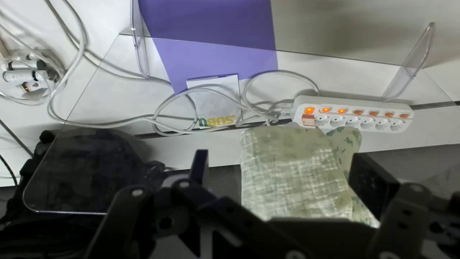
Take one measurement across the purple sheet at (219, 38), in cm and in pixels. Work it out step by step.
Actual span: about 25.7 cm
Opposite edges: (156, 46), (273, 33)
Span in the image = sqrt((273 - 156)^2 + (46 - 33)^2) = 118 px
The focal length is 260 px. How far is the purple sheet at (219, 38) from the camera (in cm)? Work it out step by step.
Distance from the camera = focal length * actual span / span in the image = 260 * 25.7 / 118 = 56.6 cm
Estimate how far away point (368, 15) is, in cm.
54.5
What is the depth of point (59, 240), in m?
0.591
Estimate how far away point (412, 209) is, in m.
0.093
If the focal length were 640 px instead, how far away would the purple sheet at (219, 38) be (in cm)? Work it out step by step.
Distance from the camera = focal length * actual span / span in the image = 640 * 25.7 / 118 = 139.4 cm
